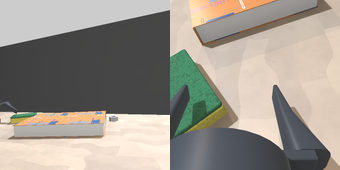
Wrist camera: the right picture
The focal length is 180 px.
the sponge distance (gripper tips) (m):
0.07
